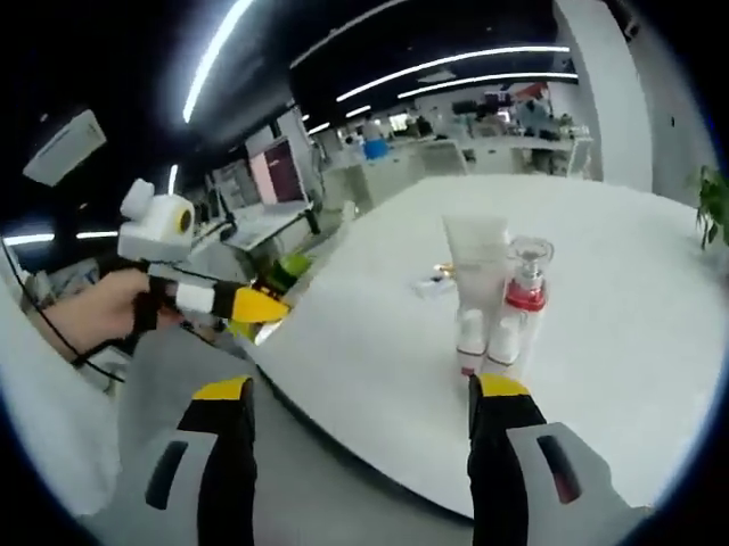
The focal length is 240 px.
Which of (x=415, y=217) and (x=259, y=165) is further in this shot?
(x=259, y=165)

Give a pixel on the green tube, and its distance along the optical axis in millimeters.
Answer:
(285,270), 197 millimeters

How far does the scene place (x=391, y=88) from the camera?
3967 millimetres

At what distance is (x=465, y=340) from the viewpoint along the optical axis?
0.192 m

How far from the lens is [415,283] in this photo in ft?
1.469

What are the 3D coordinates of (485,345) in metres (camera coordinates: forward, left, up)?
(0.184, -0.109, -0.062)

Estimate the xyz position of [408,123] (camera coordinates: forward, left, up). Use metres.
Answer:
(4.371, -1.031, 3.237)

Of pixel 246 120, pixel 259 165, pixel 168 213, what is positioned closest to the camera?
pixel 168 213

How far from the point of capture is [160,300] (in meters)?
0.176

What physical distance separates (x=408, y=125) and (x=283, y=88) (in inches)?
194.69

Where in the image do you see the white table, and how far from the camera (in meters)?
(376, 341), 0.358 meters

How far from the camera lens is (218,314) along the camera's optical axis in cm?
17.4

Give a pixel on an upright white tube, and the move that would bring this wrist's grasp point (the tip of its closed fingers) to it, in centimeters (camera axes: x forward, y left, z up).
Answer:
(478, 264), offset (6.8, -9.4, 6.4)

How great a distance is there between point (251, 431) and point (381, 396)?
221mm

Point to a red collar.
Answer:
(525, 302)

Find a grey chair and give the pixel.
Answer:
(171, 375)

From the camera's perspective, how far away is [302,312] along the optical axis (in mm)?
491

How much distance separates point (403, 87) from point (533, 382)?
5.518 m

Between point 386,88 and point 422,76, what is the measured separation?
0.816 m

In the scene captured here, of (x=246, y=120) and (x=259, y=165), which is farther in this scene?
(x=259, y=165)

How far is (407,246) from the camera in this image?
0.590 meters

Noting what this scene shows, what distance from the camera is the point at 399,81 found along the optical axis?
3.824 meters
